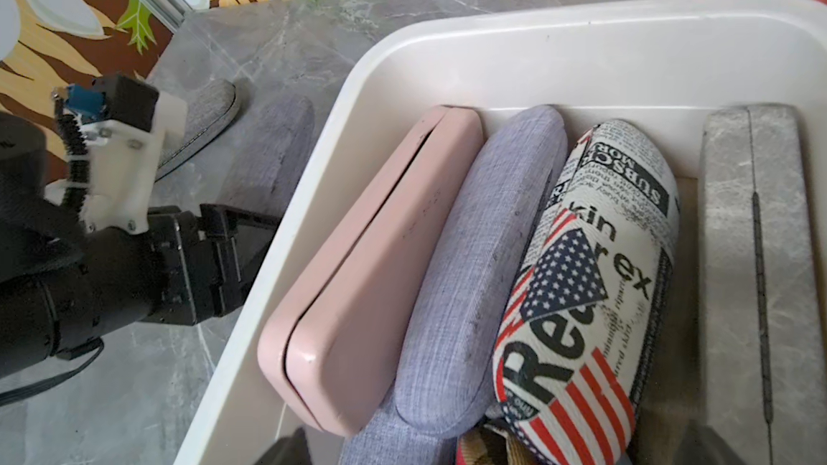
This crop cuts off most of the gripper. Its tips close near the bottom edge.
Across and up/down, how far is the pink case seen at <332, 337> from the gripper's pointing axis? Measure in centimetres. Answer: left: 5.7 / down: 4.0
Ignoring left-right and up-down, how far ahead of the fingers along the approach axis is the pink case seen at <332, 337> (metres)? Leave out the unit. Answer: 0.076
